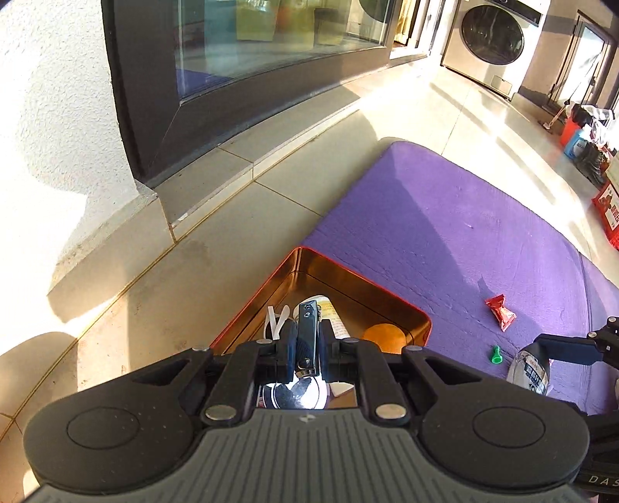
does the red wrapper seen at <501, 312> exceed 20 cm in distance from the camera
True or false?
True.
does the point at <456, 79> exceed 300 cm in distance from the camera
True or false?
False.
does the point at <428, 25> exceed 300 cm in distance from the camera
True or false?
False.
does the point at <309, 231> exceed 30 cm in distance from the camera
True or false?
True.
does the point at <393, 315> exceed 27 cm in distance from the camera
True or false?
True.
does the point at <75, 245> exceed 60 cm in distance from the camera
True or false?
False.
